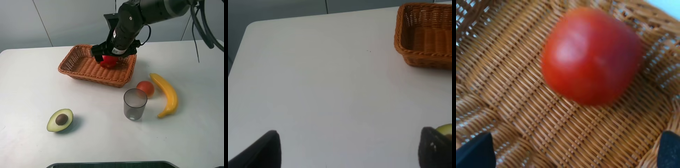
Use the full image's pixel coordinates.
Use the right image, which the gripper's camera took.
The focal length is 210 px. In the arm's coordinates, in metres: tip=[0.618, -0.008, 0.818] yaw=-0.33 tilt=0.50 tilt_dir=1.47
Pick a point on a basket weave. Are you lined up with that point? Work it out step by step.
Basket weave: at (508, 88)
Going straight down, the gripper lands at: (583, 124)
Offset right in the image: about -0.082 m
Offset up in the image: about 0.039 m
Image right, in the arm's axes = (cos(yaw), sin(yaw)) = (cos(-0.33), sin(-0.33)) = (0.946, -0.324)
Image up, in the arm's axes = (-sin(yaw), cos(yaw)) = (0.324, 0.946)
Move = offset right * image right + offset up * image up = -0.082 * (0.946, -0.324) + 0.039 * (0.324, 0.946) = (-0.065, 0.063) m
Goal = tip + move = (0.618, -0.008) + (-0.065, 0.063) = (0.553, 0.055) m
Length of the move = sqrt((-0.065)^2 + 0.063^2) = 0.091 m
Lined up (within 0.02 m)? 0.091 >= 0.02, so no
